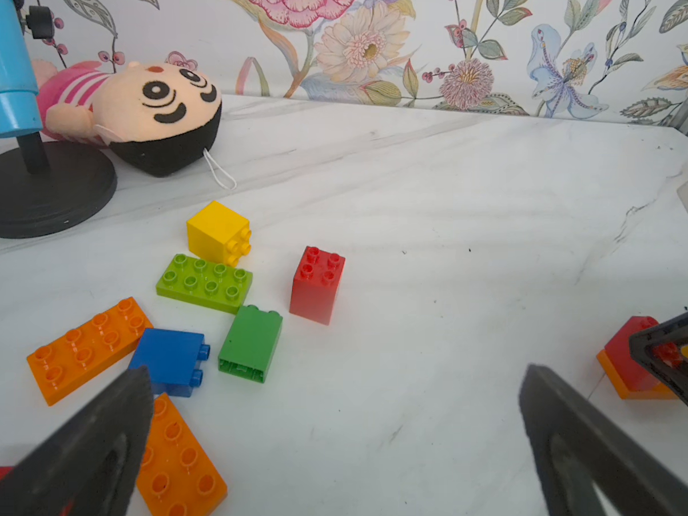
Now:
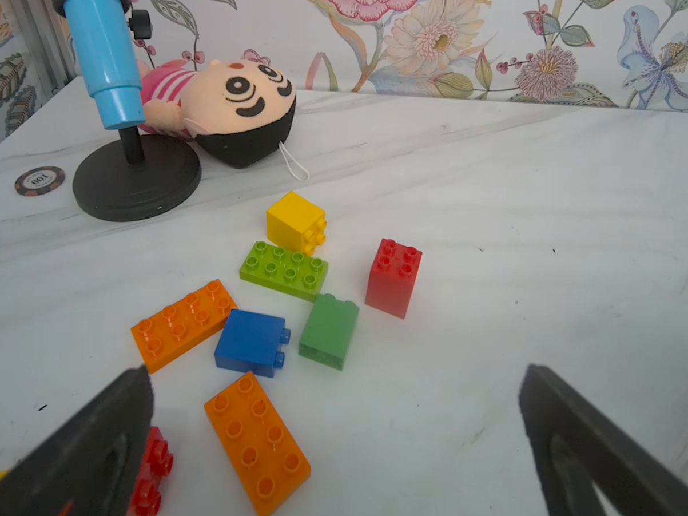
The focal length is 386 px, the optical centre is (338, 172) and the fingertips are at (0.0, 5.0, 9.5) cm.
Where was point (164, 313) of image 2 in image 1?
[68, 338]
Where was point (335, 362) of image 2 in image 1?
[257, 375]
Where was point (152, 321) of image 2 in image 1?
[53, 347]
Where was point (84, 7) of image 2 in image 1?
out of view
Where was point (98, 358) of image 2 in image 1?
out of view
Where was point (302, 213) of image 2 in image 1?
[225, 223]
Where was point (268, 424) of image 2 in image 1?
[182, 447]
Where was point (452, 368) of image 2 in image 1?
[373, 370]
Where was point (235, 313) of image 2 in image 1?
[150, 332]
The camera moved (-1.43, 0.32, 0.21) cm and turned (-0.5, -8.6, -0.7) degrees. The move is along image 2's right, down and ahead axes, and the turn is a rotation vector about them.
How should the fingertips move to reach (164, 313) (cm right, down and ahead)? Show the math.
Match in image 1: (68, 338)
Lens distortion: small, but non-square pixels can throw off triangulation
Depth by eye ≈ 26.1 cm
Right of the camera ≈ -11.7 cm
Down from the camera ≈ 9.0 cm
From the fingertips = (right, down, depth) − fingertips = (-11.7, 9.0, 26.1) − (0.0, 5.0, 9.5) = (-11.7, 4.0, 16.6) cm
If I closed now, would that point be between the fingertips? no
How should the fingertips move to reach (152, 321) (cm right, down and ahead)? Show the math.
Match in image 1: (53, 347)
Lens distortion: small
Corrected for the turn = (53, 347) rotated by (0.5, 8.6, 0.7) degrees = (133, 325)
Disparity in x = 133 − 152 = -19 px
Pixels from centre = 133 − 338 = -205 px
Depth = (focal length × move right − pixels from centre × move ahead) ÷ disparity = (386 × (-1.43) − (-205) × 0.21) ÷ (-19) = (-551.98 − (-43.05)) ÷ (-19) = -508.93 ÷ (-19) = 26.8 cm
Right of the camera ≈ -12.9 cm
Down from the camera ≈ 9.7 cm
From the fingertips = (right, down, depth) − fingertips = (-12.9, 9.7, 26.8) − (0.0, 5.0, 9.5) = (-12.9, 4.7, 17.3) cm
If I closed now, would that point be between the fingertips? no
